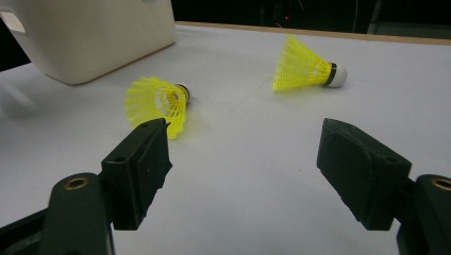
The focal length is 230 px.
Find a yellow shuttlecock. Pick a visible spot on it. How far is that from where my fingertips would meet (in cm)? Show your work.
Where the fingertips would meet: pixel (243, 140), depth ≈ 11.2 cm
Yellow shuttlecock: pixel (156, 99), depth ≈ 24.6 cm
Ahead = object depth - fingertip depth = 24.6 - 11.2 = 13.4 cm
Right of the fingertips ≈ -8.1 cm
Down from the fingertips ≈ -3.6 cm
Total distance = √(ahead² + right² + down²) = √(13.4² + (-8.1)² + (-3.6)²) = 16.1 cm
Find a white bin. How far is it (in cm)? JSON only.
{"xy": [80, 36], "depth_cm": 33.1}
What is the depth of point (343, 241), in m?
0.135
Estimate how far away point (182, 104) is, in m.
0.240
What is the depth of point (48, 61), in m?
0.349
